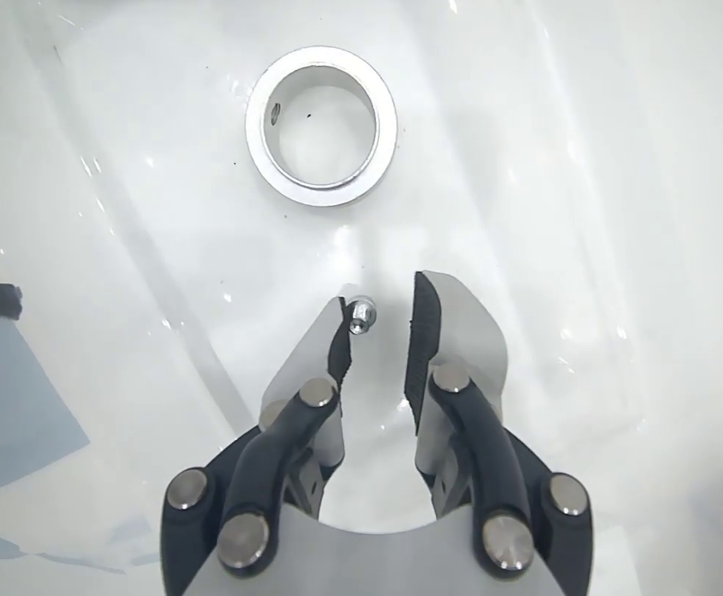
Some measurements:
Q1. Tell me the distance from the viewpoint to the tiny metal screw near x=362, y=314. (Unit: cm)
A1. 14.4 centimetres

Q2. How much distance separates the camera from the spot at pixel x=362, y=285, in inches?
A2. 5.7 inches

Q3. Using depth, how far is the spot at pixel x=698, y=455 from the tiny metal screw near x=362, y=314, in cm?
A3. 17.2 centimetres

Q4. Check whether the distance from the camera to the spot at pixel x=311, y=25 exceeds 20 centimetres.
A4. No

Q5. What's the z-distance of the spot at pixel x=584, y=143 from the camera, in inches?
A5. 5.0 inches

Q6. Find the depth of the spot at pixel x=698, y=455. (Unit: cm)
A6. 15.3 centimetres

